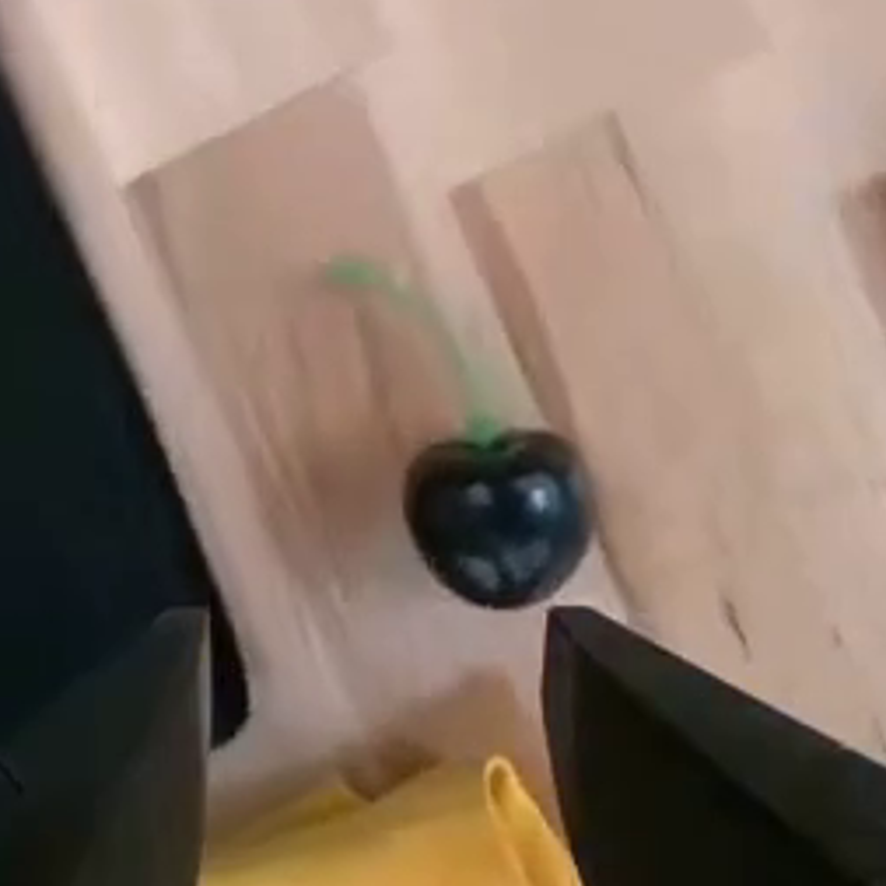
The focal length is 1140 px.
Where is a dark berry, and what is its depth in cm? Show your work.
Pixel: (495, 516)
Opposite edges: (485, 432), (517, 608)
Size in the image = sqrt((517 - 485)**2 + (608 - 432)**2) = 179 px
Real size ~ 2.4 cm
Depth = focal length * real size / size in the image = 1140 * 2.4 / 179 = 15.3 cm
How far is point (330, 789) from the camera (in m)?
0.180
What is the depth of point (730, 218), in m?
0.155
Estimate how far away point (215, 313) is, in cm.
17.0
